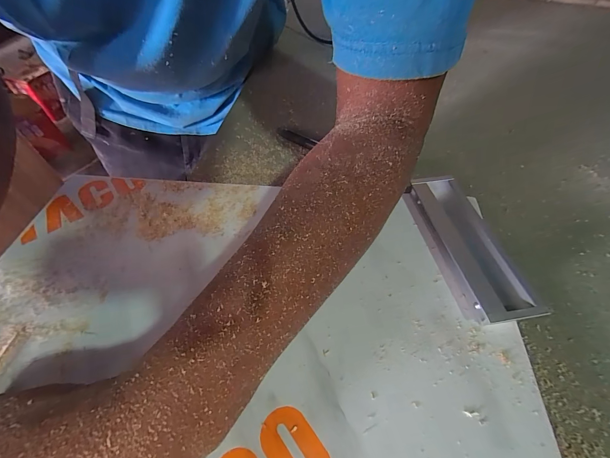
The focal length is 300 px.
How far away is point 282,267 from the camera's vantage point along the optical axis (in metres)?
0.15

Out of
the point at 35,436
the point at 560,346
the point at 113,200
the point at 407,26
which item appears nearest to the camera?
the point at 35,436

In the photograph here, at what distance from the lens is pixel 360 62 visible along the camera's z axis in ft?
0.63

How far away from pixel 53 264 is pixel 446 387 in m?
0.29

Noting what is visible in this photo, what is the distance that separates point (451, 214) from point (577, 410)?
142 mm

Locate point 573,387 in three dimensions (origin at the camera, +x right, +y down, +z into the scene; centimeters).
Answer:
(16.6, 9.8, 18.7)

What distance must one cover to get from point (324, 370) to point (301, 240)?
0.08 m

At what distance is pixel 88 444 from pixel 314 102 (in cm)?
39.3

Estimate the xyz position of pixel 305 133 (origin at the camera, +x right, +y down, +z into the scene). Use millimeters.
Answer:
(0, -116, 367)

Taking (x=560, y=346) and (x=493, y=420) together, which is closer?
(x=493, y=420)

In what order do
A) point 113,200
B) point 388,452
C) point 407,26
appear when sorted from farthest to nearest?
point 113,200 > point 407,26 > point 388,452

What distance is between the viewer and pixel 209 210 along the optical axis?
26.4cm

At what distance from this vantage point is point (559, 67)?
0.56m

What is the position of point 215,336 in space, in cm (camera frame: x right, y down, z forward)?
(-3.9, 4.6, 13.0)

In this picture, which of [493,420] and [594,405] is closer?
[493,420]

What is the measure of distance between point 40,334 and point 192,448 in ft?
0.50

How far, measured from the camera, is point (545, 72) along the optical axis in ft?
1.91

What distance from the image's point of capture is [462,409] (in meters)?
0.17

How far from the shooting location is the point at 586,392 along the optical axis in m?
0.18

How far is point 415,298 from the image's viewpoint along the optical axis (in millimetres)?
205

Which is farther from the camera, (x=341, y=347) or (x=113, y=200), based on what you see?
(x=113, y=200)

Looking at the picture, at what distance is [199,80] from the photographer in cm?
37.1

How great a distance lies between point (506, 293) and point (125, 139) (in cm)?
59.8
